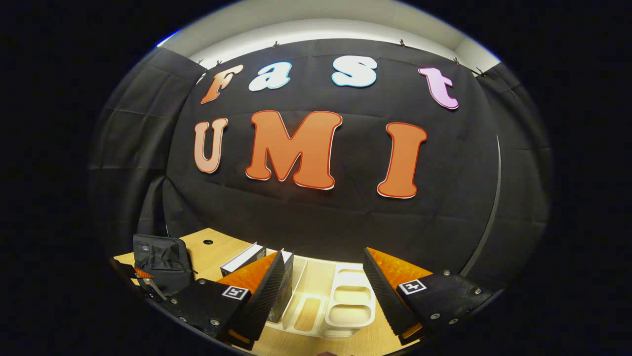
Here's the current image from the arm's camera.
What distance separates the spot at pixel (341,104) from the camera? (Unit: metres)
0.500
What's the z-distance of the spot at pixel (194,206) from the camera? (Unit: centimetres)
71.0
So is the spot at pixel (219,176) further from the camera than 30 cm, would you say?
yes
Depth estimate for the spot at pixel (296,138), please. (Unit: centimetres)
53.6
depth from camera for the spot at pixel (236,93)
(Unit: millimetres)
589
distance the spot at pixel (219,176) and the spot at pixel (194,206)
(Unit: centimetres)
34.2
